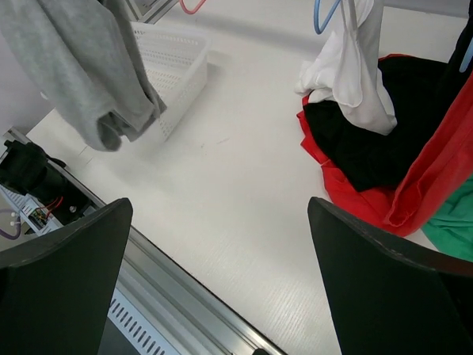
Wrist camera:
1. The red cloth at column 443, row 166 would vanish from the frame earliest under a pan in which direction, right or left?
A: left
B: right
A
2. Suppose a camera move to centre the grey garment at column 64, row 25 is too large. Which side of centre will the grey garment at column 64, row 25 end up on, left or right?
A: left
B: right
B
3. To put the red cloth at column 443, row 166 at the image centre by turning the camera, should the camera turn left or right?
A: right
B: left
A
